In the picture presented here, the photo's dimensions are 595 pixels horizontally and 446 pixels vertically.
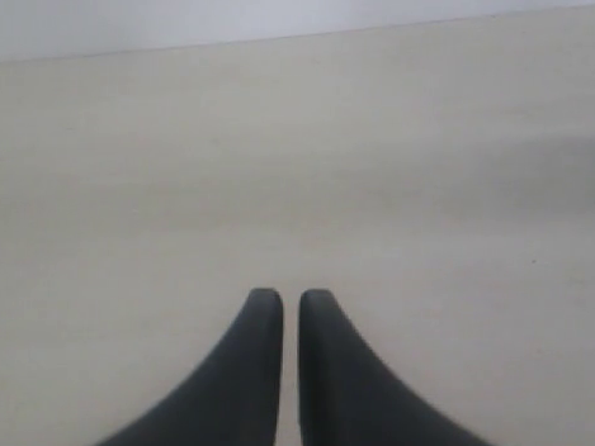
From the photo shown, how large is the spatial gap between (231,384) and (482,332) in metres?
0.259

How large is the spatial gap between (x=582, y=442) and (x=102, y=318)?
247 mm

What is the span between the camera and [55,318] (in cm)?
35.8

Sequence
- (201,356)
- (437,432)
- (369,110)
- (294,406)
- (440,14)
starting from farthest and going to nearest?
(440,14) > (369,110) > (201,356) > (294,406) > (437,432)

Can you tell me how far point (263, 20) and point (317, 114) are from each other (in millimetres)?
172

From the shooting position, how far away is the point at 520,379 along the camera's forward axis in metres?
0.295

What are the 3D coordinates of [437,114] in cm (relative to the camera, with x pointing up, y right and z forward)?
(8.6, 11.0, 48.9)

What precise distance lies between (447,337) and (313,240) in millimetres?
105

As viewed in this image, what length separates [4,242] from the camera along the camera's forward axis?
41.9 cm

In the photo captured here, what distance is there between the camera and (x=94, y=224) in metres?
0.424

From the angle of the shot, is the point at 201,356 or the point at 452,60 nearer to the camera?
the point at 201,356

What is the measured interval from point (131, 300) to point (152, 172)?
5.25 inches

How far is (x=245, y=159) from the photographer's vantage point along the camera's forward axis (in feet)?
1.530

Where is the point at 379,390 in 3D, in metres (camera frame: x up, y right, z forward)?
(-0.021, 0.011, 0.081)

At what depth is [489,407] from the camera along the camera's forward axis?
0.934 ft

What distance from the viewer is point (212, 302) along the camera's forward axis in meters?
0.353

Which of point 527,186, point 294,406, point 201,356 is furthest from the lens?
point 527,186

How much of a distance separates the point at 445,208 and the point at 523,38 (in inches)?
10.85

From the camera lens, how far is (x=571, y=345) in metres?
0.306

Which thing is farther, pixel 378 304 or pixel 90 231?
pixel 90 231

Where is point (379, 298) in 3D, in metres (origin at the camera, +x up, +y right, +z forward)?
(-0.041, 0.045, 0.341)

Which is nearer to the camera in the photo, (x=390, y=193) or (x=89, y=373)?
(x=89, y=373)

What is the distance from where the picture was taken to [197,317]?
346mm
